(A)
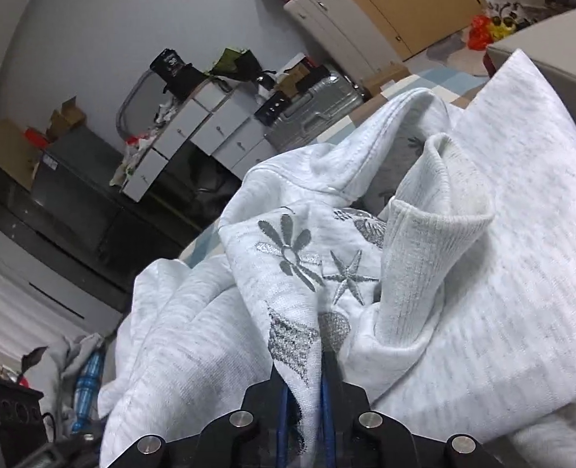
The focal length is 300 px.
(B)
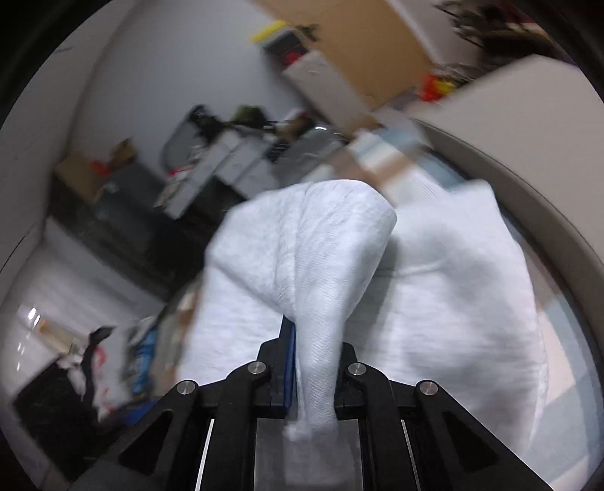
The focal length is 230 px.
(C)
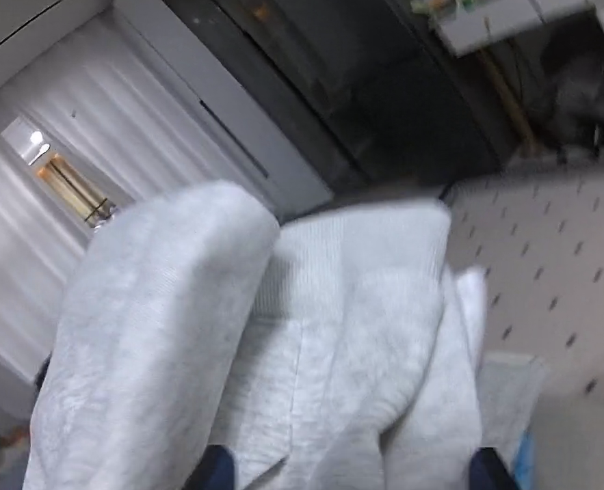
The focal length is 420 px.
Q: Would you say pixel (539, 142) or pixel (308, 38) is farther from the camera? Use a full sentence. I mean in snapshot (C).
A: For pixel (539, 142) versus pixel (308, 38), the deeper object is pixel (308, 38).
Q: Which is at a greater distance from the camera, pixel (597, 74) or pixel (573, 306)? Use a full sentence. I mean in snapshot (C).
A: Comparing pixel (597, 74) with pixel (573, 306), the object at greater depth is pixel (597, 74).
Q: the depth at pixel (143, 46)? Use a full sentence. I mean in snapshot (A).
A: The camera sees pixel (143, 46) at a depth of 1.5m.
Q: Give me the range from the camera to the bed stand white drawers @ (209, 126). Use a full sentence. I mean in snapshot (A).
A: The distance from the camera to the bed stand white drawers @ (209, 126) is 1.5m.
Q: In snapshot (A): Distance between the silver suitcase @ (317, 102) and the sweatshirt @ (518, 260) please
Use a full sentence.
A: The distance of the silver suitcase @ (317, 102) from the sweatshirt @ (518, 260) is about 1.2m.
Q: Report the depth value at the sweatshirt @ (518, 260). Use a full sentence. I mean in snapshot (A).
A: Seen from the camera, the sweatshirt @ (518, 260) lies at a depth of 0.1m.
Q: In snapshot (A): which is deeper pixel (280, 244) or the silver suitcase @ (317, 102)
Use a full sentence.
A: Measured from the camera, the farther of pixel (280, 244) and the silver suitcase @ (317, 102) is the silver suitcase @ (317, 102).
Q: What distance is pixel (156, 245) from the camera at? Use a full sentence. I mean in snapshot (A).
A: The estimated depth of pixel (156, 245) from the camera is 1.9m.
